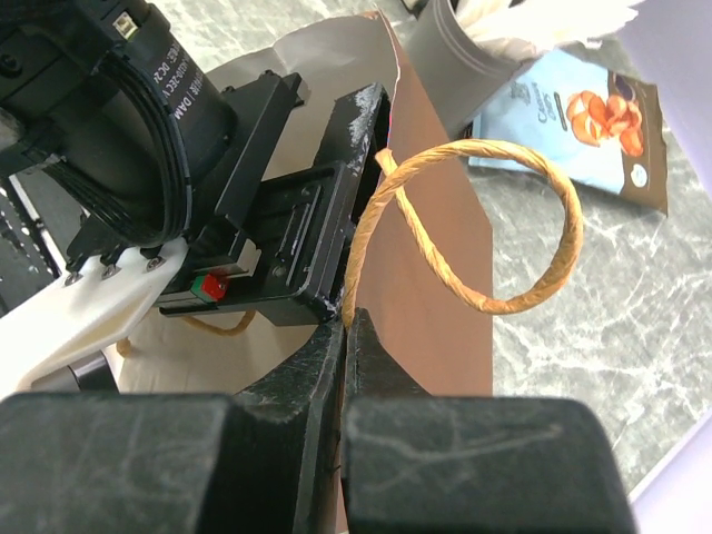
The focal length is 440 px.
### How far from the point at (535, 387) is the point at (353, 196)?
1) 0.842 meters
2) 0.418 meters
2)

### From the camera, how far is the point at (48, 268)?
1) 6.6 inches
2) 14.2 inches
2)

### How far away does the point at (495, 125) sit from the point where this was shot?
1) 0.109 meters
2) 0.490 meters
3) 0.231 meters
2)

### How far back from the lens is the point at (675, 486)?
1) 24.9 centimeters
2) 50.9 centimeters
2)

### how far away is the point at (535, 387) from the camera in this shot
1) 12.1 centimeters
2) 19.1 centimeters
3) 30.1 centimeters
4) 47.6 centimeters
4)

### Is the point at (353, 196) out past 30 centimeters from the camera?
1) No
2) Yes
1)

